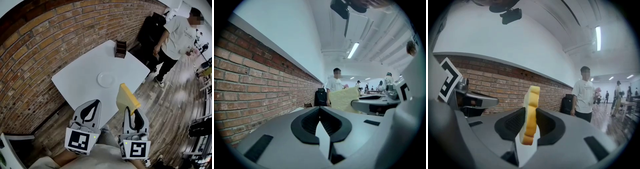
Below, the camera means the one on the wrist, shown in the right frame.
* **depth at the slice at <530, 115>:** 3.8in.
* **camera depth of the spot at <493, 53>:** 15.3in.
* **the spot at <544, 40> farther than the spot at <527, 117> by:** 31.9in.
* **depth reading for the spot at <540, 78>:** 36.4in.
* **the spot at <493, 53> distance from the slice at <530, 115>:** 25.2in.
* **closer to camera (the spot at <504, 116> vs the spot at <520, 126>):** The spot at <504, 116>.
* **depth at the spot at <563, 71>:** 51.6in.
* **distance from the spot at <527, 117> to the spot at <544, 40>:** 53.5in.
